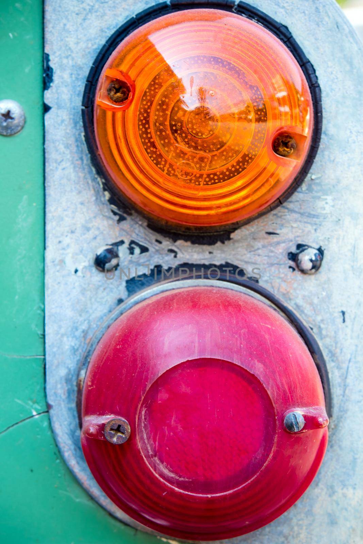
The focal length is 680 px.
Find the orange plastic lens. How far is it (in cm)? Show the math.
Position in the image: (203, 118)
Endpoints: (174, 223), (233, 14)
Span in pixels = √((233 - 174)² + (223 - 14)²) = 217 px
Actual span ≈ 6.9 cm
Depth = focal length · actual span / span in pixels = 680 · 6.9 / 217 = 21.6 cm
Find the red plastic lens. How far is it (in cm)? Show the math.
Position in the image: (203, 413)
Endpoints: (177, 289), (227, 537)
Span in pixels = √((227 - 177)² + (537 - 289)²) = 253 px
Actual span ≈ 7.8 cm
Depth = focal length · actual span / span in pixels = 680 · 7.8 / 253 = 21.0 cm
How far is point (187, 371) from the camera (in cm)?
20.7
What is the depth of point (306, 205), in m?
0.245
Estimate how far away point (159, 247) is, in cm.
24.4
